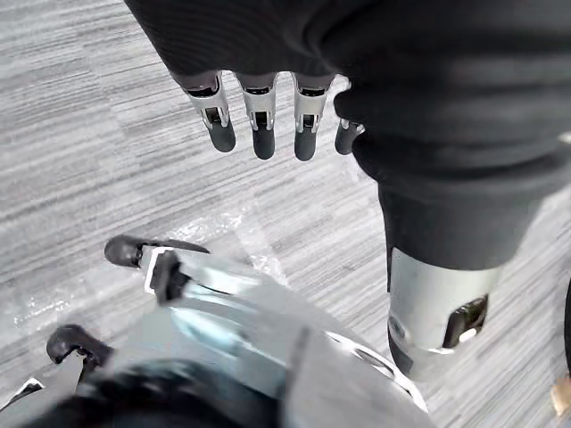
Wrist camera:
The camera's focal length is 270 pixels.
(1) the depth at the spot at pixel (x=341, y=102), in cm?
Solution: 6.8 centimeters
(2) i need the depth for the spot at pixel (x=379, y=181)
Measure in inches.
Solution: 2.6 inches
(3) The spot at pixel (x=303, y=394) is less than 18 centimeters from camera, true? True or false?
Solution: true
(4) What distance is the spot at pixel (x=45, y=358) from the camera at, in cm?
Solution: 47.0 centimeters
